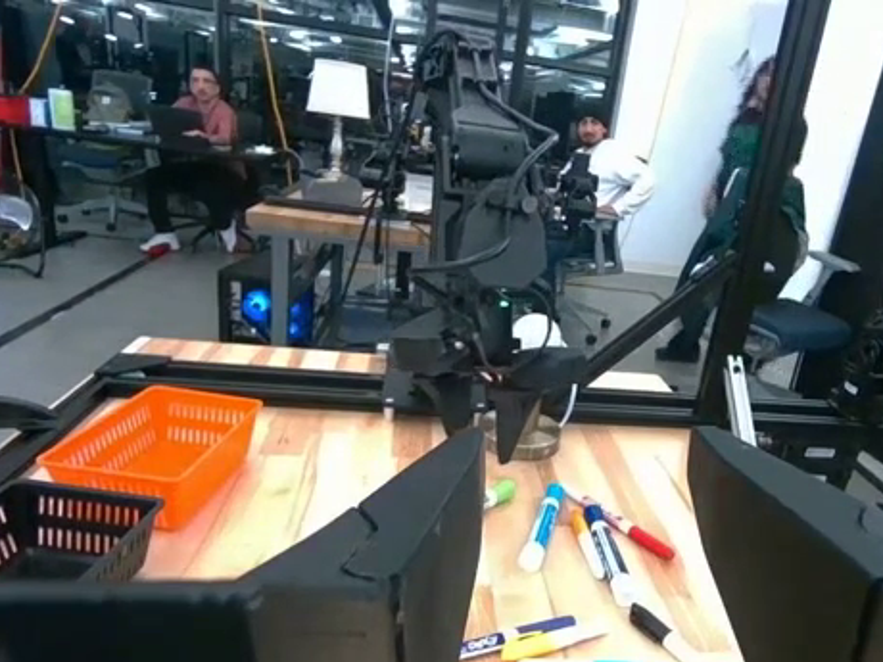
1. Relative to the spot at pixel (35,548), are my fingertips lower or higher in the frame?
higher
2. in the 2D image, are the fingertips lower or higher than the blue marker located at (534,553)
higher
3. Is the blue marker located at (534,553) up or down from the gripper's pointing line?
down
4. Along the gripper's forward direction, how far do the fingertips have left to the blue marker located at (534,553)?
roughly 33.2 cm
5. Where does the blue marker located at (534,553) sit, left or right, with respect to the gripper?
left
